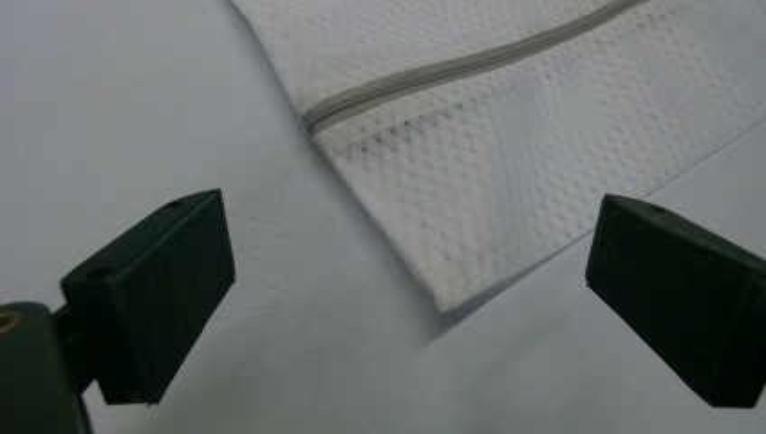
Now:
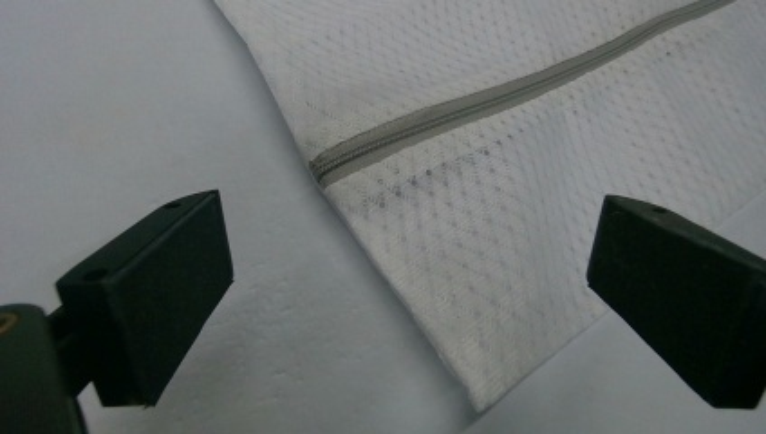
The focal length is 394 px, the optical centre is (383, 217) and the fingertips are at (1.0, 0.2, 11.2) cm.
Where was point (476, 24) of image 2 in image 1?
[458, 4]
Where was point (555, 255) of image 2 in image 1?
[522, 193]
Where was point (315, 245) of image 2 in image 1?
[305, 186]
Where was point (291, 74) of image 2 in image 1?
[287, 44]
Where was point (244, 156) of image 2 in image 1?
[246, 115]
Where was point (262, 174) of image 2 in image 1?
[261, 129]
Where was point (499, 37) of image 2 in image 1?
[479, 14]
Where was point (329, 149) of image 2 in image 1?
[319, 103]
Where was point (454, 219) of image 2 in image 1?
[428, 160]
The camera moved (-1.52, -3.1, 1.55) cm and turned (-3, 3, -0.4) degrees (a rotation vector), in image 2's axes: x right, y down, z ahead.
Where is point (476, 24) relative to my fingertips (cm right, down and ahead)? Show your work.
Same point in image 1: (458, 4)
Lens distortion: small
Corrected for the turn = (458, 4) rotated by (3, -3, 0.4) degrees = (440, -21)
Parallax in y = -21 - 24 = -45 px
Pixels from centre = -21 - 217 = -238 px
Depth = (focal length * move down - pixels from centre * move ahead) / parallax = (394 * (-3.1) - (-238) * 1.55) / (-45) = (-1221.4 - (-368.9)) / (-45) = -852.5 / (-45) = 18.9 cm
Right of the camera = (x - centre x) * depth / focal length = (476 - 383) * 18.9 / 394 = 4.5 cm
Down from the camera = (y - centre y) * depth / focal length = (24 - 217) * 18.9 / 394 = -9.3 cm
Offset = (right, down, depth) - fingertips = (4.5, -9.3, 18.9) - (1.0, 0.2, 11.2) = (3.5, -9.5, 7.7) cm
Between the fingers? no
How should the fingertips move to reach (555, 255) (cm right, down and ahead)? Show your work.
Same point in image 1: (522, 193)
Lens distortion: small
Corrected for the turn = (522, 193) rotated by (3, -3, 0.4) degrees = (500, 174)
Parallax in y = 174 - 255 = -81 px
Pixels from centre = 174 - 217 = -43 px
Depth = (focal length * move down - pixels from centre * move ahead) / parallax = (394 * (-3.1) - (-43) * 1.55) / (-81) = (-1221.4 - (-66.65)) / (-81) = -1154.75 / (-81) = 14.3 cm
Right of the camera = (x - centre x) * depth / focal length = (555 - 383) * 14.3 / 394 = 6.2 cm
Down from the camera = (y - centre y) * depth / focal length = (255 - 217) * 14.3 / 394 = 1.4 cm
Offset = (right, down, depth) - fingertips = (6.2, 1.4, 14.3) - (1.0, 0.2, 11.2) = (5.2, 1.2, 3.1) cm
Between the fingers? no
